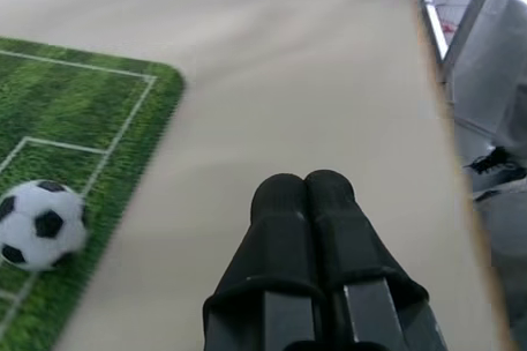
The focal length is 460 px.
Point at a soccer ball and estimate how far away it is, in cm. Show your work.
Position in the image: (37, 221)
Edges: (16, 187), (62, 260)
Apparent span = √((62 − 16)² + (260 − 187)²) = 86 px
Real span ≈ 2.3 cm
Distance = focal length × real span / apparent span = 460 × 2.3 / 86 = 12.3 cm
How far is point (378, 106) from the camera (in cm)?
18.6
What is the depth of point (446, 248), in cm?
13.5
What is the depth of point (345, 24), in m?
0.237
